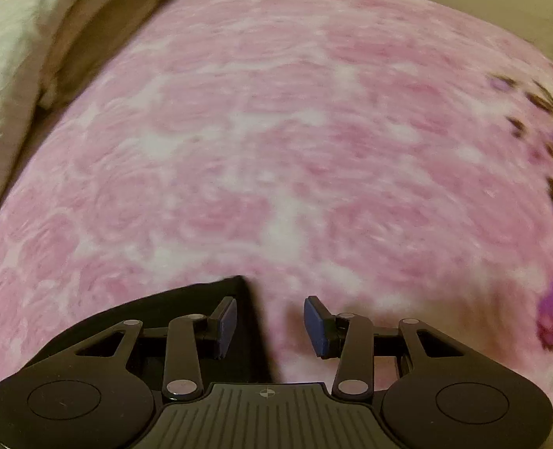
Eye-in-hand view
Q1. Give me the depth of the point at <110, 48>. Use cm. Number only.
A1. 44.7

Q2. Distance of the point at <161, 61> from camera < 90 centimeters?
A2. yep

Q3. how far between the point at <268, 241> and the point at <244, 103>
Use cm. Number only.
A3. 17.2

Q4. I need to know which of the point at <244, 103> and the point at <268, 241> is farther from the camera.
A4. point at <244, 103>

Q5. The point at <58, 239> — depth, in cm? Number only.
A5. 30.1

